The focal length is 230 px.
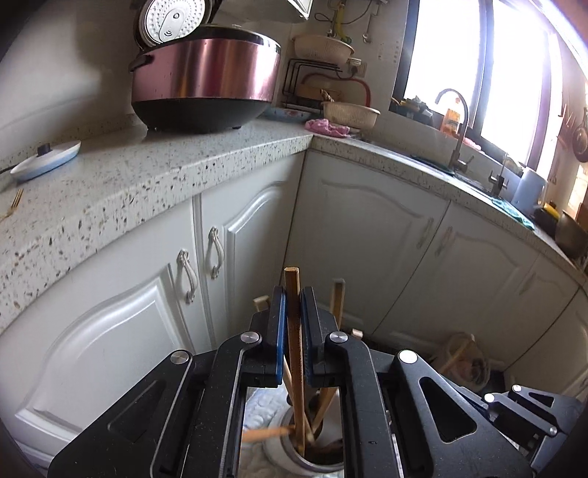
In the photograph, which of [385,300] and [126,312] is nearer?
[126,312]

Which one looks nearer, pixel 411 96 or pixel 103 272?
pixel 103 272

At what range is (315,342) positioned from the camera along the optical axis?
82 mm

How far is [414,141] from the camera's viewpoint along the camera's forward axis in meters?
0.927

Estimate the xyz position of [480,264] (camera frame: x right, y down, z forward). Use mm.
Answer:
(632, 78, 559)

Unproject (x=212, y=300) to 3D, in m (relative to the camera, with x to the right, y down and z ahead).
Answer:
(-0.158, 0.122, 0.431)

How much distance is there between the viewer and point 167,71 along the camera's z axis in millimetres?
276

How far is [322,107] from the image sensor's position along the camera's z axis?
0.898m

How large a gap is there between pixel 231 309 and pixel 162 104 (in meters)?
0.486

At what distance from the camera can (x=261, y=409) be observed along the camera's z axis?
246 mm

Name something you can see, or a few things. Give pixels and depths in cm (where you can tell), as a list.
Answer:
- countertop [147,184]: 17.6 cm
- rice cooker [206,81]: 30.0 cm
- utensil holder [312,452]
- cabinet doors [235,257]: 46.7 cm
- chopstick [294,331]: 11.8 cm

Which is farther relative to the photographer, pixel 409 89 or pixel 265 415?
pixel 409 89

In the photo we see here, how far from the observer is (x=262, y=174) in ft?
1.444

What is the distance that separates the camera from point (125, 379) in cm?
21.9

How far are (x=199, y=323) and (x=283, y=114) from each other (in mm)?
751

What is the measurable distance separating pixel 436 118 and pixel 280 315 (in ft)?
4.108

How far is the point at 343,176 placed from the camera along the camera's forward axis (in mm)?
633

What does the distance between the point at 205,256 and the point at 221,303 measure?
0.549 ft
